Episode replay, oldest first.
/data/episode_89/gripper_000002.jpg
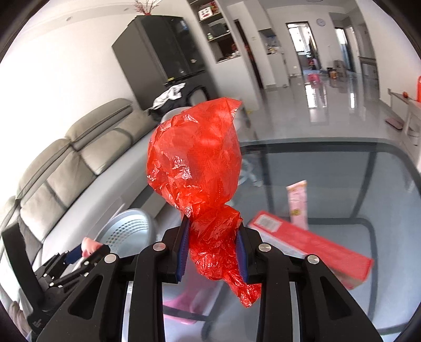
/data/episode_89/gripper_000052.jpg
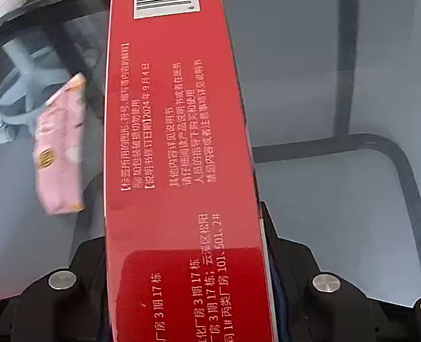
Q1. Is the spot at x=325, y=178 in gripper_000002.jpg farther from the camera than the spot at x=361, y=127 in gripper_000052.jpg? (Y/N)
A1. Y

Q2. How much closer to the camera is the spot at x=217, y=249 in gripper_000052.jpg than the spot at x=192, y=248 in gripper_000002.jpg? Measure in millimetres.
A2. 28

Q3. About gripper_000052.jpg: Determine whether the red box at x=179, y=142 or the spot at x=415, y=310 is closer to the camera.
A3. spot at x=415, y=310

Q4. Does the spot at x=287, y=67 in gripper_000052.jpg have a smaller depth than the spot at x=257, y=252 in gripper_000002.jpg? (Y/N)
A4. N

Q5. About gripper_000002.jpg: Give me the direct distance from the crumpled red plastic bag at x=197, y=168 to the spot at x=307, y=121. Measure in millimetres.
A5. 2018

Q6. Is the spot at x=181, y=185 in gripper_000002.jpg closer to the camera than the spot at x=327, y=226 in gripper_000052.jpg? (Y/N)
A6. Y

